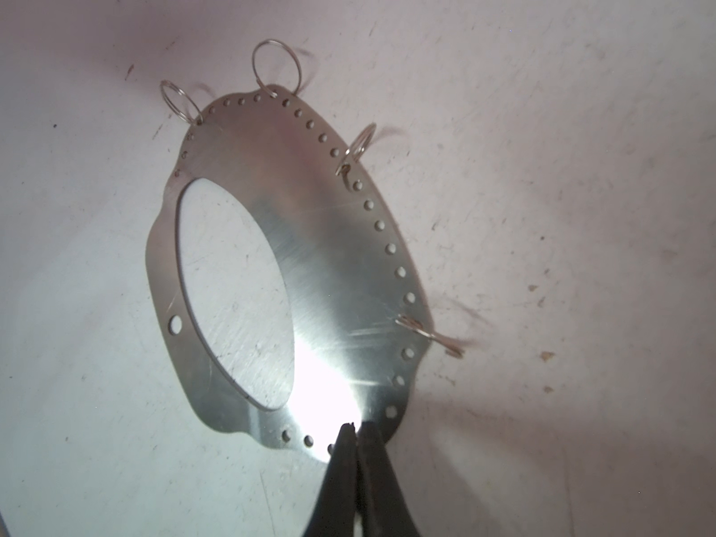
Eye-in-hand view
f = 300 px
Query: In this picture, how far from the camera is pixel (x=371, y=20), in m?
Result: 0.140 m
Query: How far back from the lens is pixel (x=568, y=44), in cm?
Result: 11.0 cm
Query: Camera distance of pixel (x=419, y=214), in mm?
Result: 117 mm
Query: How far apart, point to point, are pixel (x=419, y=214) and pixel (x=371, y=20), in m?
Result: 0.093 m
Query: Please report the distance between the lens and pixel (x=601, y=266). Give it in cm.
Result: 9.6 cm
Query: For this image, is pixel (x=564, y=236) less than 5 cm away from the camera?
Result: No
